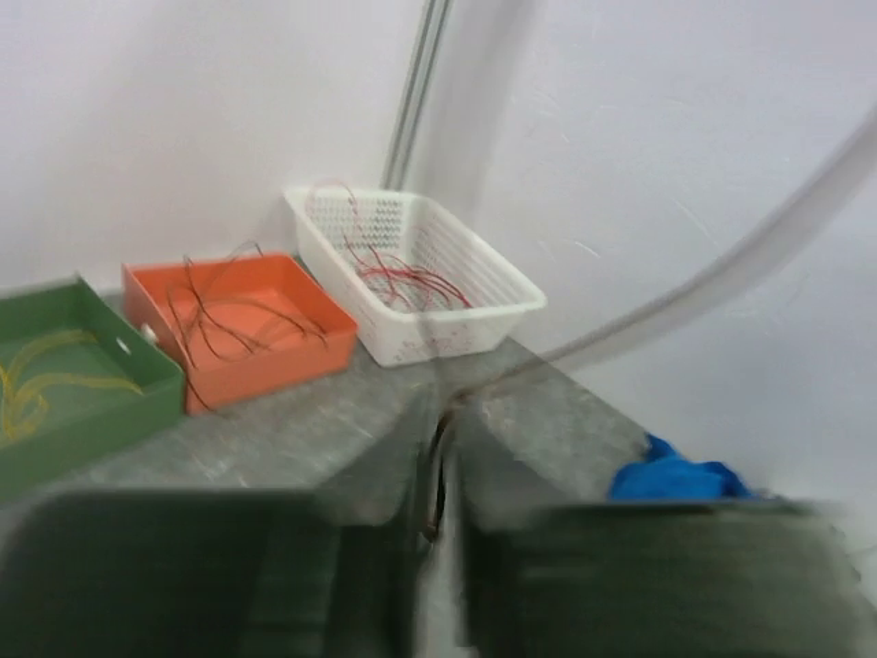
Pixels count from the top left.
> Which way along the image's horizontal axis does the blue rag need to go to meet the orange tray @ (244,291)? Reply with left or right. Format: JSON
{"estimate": "left"}
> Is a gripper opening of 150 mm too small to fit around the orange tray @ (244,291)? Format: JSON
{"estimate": true}
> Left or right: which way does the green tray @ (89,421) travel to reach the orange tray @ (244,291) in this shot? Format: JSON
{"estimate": "right"}
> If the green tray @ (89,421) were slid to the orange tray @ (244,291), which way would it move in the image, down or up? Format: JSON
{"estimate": "up"}
